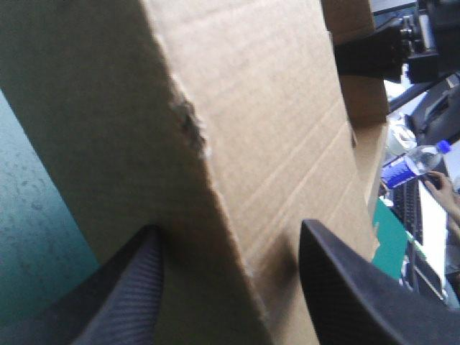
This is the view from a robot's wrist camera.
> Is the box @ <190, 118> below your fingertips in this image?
No.
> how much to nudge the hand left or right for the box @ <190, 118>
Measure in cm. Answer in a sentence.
With respect to the gripper tips, the lateral displacement of the box @ <190, 118> is 1.1 centimeters left.
